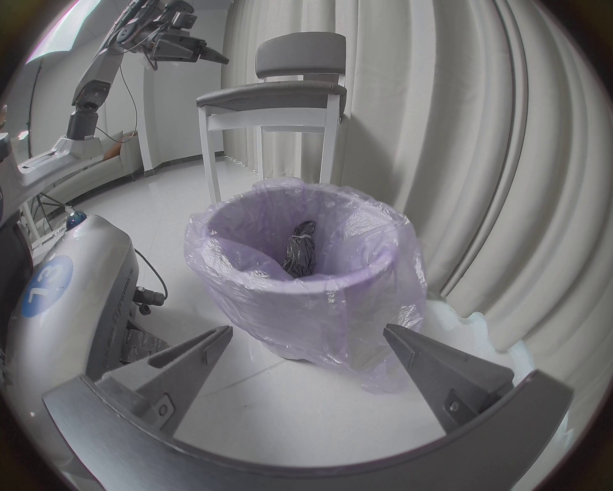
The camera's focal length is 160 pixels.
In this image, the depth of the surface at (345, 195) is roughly 24.1 cm.
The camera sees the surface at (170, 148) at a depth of 194.3 cm.
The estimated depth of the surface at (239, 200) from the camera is 23.3 cm.
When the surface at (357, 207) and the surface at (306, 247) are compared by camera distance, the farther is the surface at (306, 247).
